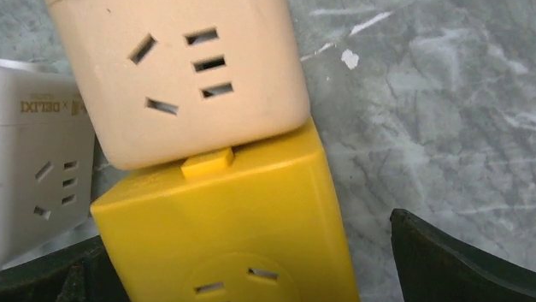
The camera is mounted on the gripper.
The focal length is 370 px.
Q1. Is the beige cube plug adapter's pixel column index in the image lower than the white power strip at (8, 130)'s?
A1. no

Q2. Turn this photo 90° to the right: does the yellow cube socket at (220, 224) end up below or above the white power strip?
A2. below

